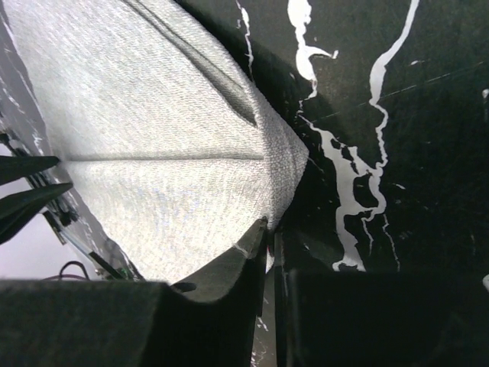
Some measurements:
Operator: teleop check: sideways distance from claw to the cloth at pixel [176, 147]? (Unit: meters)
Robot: left 0.052 m
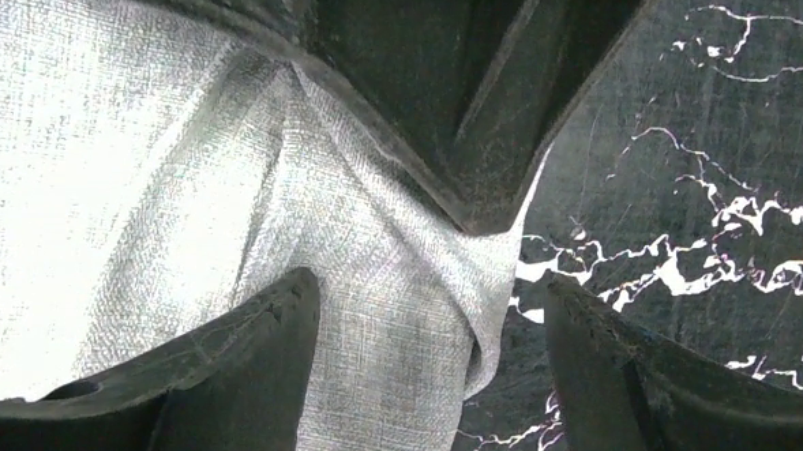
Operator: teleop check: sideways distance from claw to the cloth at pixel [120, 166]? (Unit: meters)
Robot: left 0.069 m
